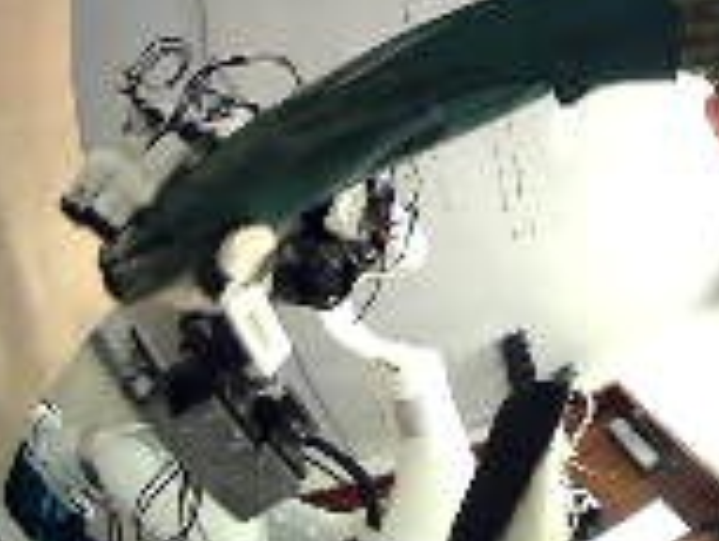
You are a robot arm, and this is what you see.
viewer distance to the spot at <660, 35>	2.1 inches
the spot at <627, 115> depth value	39.1 inches
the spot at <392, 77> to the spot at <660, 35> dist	3.0 inches
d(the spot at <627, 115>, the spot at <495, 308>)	37.1 inches
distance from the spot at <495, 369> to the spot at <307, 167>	61.5 inches
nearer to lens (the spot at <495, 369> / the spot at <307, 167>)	the spot at <307, 167>
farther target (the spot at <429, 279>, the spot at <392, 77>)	the spot at <429, 279>
